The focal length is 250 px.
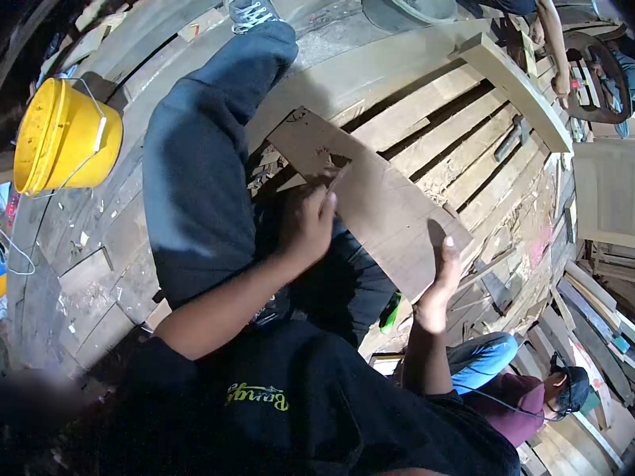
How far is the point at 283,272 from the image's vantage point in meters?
0.335

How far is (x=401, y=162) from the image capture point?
56.6 centimetres

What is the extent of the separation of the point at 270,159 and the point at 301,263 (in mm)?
395

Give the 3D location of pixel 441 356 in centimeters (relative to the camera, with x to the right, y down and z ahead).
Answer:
(18.8, 17.8, 30.4)

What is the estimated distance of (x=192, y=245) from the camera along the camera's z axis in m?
0.289

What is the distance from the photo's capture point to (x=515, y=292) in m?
0.946

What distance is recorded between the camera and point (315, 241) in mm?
339

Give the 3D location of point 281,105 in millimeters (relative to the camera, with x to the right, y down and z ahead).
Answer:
(-89, -327, 536)

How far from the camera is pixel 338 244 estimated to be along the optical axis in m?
0.458

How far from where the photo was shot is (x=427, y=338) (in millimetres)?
312

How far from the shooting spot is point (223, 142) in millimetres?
288

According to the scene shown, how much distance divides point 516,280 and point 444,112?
3.002 feet

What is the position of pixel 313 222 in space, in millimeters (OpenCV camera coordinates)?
(-5, -21, 340)

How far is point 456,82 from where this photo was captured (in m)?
0.555

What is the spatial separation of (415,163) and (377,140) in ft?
0.389
